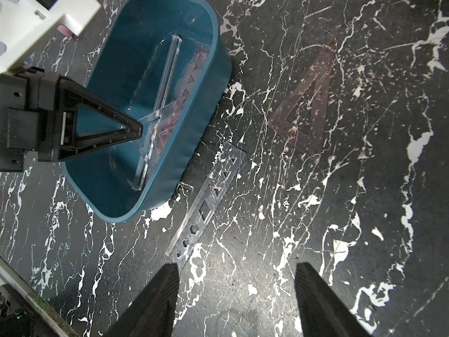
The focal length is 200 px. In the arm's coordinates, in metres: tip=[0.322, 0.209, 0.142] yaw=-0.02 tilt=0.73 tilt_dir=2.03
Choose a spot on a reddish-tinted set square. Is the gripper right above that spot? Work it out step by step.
Reddish-tinted set square: at (304, 105)
Spot straight below the gripper: (290, 230)
Gap right in the image: about 0.020 m
Gap up in the image: about 0.126 m
Image right, in the arm's axes = (cos(yaw), sin(yaw)) = (cos(-0.02), sin(-0.02)) = (1.000, -0.020)
Image up, in the arm's axes = (-sin(yaw), cos(yaw)) = (0.020, 1.000)
Move = gap right * image right + gap up * image up = 0.020 * (1.000, -0.020) + 0.126 * (0.020, 1.000) = (0.023, 0.126) m
New position = tip + move = (0.322, 0.209) + (0.023, 0.126) = (0.345, 0.335) m
Length of the move = sqrt(0.023^2 + 0.126^2) = 0.128 m
Lined up (within 0.02 m)? 0.128 >= 0.02, so no
